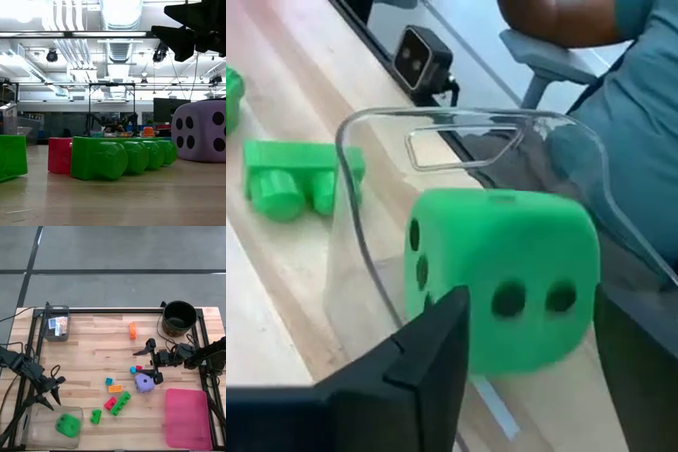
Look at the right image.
- lateral move to align with the green die at [507, 283]: Left 7 millimeters
- the green die at [507, 283] distance along gripper axis: 30 millimeters
